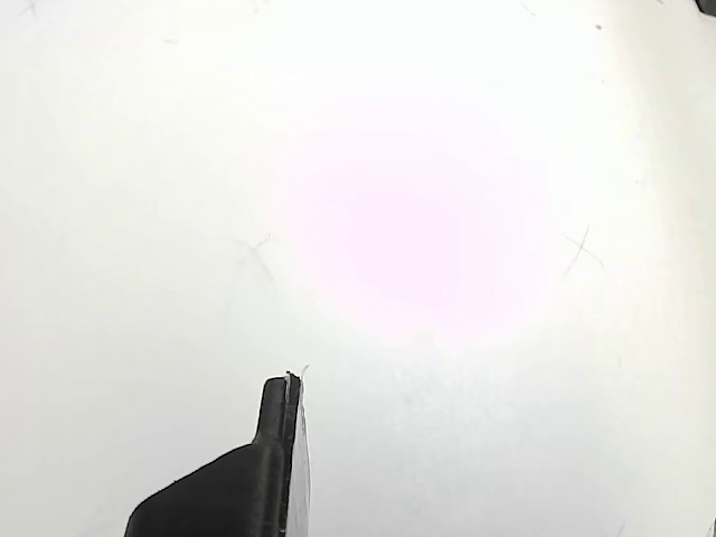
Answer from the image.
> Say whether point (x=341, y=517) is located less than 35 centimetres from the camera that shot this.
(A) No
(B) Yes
B
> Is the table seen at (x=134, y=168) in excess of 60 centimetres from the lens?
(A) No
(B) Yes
A
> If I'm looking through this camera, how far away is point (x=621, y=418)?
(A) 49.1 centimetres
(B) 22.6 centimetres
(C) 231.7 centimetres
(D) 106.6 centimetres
B
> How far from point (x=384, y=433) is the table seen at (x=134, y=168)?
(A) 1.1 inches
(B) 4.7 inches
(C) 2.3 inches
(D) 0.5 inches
B
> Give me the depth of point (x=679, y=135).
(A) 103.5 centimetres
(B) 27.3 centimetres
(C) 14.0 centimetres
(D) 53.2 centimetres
B
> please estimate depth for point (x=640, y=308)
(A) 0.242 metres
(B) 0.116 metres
A
